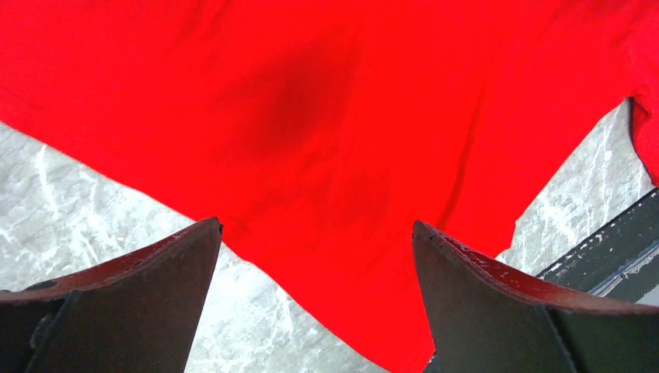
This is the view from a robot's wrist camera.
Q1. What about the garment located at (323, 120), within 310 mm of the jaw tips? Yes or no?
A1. yes

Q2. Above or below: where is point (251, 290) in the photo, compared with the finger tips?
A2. below

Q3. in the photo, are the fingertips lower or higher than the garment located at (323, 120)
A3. lower

